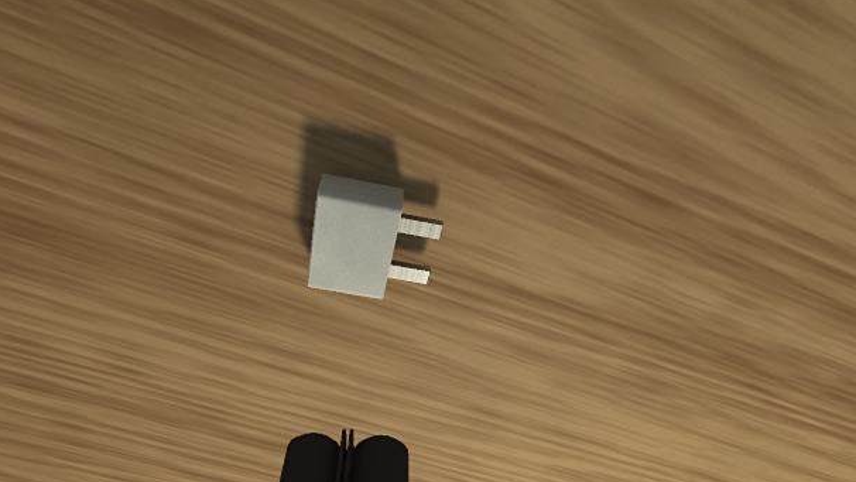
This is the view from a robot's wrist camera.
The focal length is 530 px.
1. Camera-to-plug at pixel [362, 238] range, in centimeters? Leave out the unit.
20.2
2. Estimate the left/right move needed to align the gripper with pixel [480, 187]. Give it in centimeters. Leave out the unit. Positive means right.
4.1
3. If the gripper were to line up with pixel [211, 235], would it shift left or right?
left
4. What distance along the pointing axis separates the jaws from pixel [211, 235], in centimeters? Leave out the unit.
11.7
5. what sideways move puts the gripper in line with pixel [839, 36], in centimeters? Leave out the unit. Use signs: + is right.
15.3
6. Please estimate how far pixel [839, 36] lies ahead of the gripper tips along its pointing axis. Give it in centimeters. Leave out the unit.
11.6
